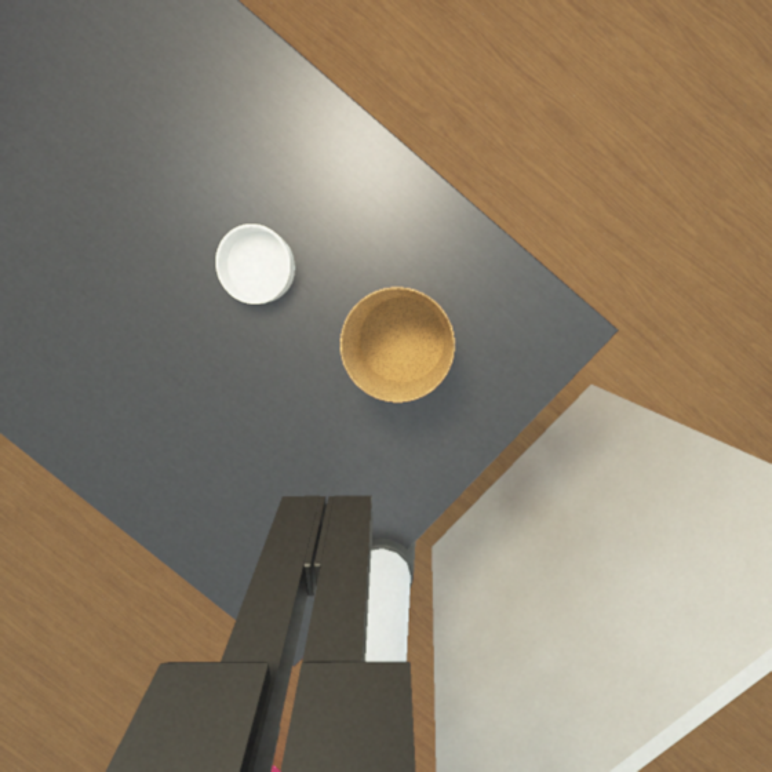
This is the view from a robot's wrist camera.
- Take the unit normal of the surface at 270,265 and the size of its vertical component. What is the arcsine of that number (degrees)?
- 90°
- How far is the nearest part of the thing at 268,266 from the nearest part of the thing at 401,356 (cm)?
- 10.5 cm
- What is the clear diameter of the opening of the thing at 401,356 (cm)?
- 12.4 cm
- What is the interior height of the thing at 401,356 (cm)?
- 9.5 cm
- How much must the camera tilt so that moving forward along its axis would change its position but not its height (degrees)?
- 78°
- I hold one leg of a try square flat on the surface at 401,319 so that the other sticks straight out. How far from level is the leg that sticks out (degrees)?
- 90°
